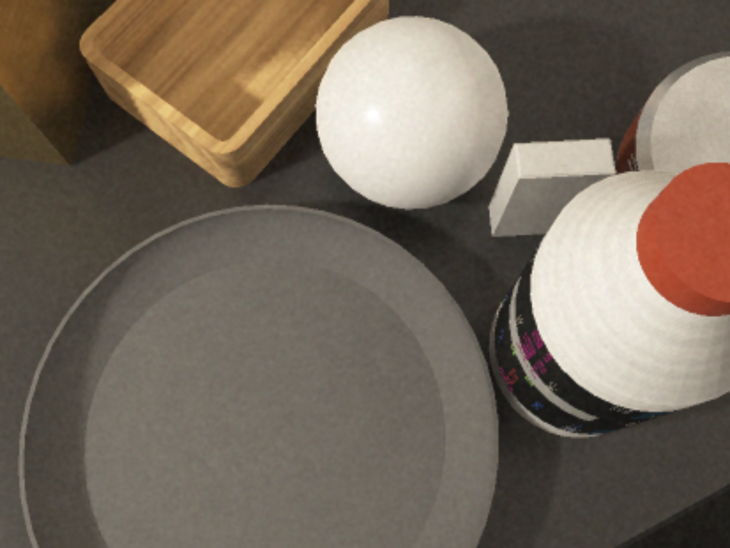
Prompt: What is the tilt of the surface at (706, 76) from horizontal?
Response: approx. 0°

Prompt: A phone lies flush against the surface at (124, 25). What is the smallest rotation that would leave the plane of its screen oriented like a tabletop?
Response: approx. 90°

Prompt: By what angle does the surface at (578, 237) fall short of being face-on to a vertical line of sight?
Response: approx. 59°

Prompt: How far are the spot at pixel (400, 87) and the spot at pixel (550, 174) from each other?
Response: approx. 5.4 centimetres

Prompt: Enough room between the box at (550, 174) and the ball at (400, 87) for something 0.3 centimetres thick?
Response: yes

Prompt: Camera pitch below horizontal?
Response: approx. 75°

